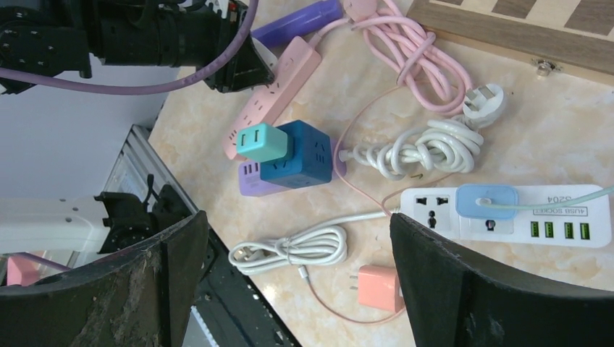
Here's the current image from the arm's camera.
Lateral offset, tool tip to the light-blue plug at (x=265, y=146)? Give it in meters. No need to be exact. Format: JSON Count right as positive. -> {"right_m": -0.03}
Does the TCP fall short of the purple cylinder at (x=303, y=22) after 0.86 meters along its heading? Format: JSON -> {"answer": false}
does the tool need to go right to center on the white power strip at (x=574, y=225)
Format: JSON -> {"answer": true}
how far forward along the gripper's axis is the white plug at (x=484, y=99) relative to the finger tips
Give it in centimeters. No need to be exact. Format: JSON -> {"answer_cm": 15}
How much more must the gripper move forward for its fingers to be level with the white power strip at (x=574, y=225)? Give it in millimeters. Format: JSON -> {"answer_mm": 45}
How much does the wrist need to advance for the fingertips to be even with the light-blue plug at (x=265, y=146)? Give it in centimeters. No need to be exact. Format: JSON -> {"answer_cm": 13}
